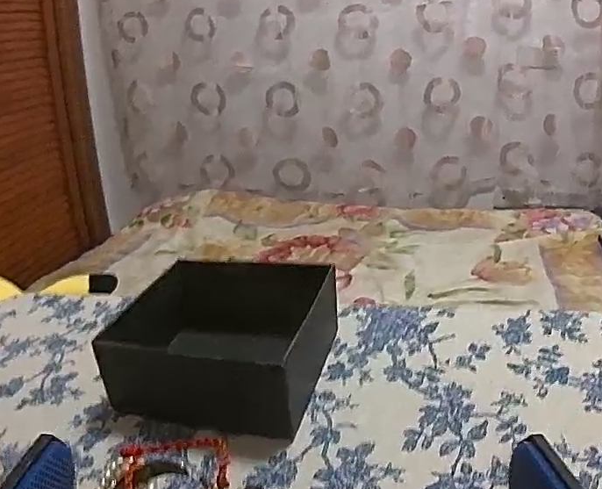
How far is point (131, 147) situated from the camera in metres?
2.408

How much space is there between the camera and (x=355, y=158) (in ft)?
7.335

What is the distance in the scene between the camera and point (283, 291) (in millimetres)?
406

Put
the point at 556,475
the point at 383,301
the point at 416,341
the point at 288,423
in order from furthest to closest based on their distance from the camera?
the point at 383,301 → the point at 416,341 → the point at 288,423 → the point at 556,475

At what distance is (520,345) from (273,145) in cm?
199.1

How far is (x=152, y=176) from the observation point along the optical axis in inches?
95.96

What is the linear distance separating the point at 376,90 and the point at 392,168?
0.328m

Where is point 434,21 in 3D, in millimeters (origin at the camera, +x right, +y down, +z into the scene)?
(528, -892, 1979)

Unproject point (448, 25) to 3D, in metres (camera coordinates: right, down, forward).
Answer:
(0.583, -0.878, 1.971)

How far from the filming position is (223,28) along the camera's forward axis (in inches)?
84.25

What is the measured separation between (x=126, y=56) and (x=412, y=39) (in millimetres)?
1238

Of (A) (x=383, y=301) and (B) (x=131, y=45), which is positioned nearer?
(A) (x=383, y=301)

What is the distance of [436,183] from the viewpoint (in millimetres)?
2206

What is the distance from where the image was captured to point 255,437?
30.9 cm

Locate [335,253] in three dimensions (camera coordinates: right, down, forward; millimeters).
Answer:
(83, 21, 1304)

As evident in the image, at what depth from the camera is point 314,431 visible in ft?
1.020

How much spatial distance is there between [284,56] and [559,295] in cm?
154.2

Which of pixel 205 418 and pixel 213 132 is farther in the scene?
pixel 213 132

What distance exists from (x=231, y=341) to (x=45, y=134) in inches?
45.08

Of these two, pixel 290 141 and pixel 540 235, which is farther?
pixel 290 141

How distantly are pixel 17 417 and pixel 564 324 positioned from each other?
0.420 meters

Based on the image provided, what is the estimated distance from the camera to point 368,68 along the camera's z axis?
2.097m

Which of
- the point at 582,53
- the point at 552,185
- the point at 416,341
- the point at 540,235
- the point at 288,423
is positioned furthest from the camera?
the point at 552,185
